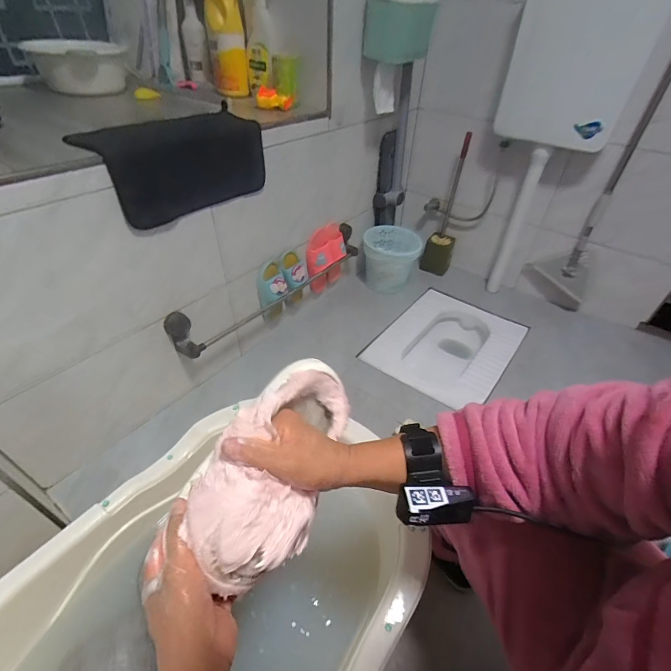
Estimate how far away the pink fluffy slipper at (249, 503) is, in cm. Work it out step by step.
Edge pixels: (339, 379), (205, 576)
True span parallel to the image plane ≈ 23.5 cm
Span in pixels = sqrt((339 - 205)^2 + (576 - 379)^2) = 238 px
Focal length ≈ 360 px
Distance = focal length * true span / span in pixels = 360 * 23.5 / 238 = 35.5 cm
